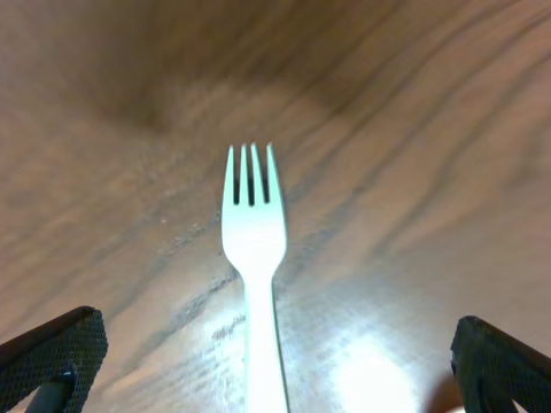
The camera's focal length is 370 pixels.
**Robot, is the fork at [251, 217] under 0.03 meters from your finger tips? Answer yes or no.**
no

